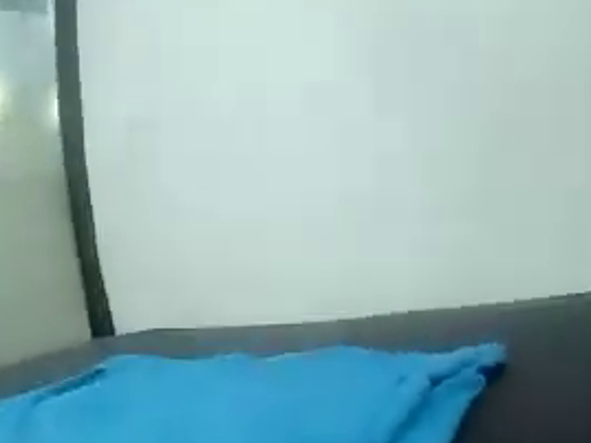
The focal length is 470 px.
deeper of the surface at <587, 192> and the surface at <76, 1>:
the surface at <76, 1>
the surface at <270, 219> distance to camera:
838 mm
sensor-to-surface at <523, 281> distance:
585 mm
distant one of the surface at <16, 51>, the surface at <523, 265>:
the surface at <16, 51>
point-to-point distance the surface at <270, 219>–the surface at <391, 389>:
571 mm
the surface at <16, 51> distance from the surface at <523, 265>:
1334 mm
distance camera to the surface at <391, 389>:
290 mm
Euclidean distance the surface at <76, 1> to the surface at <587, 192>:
1430 mm
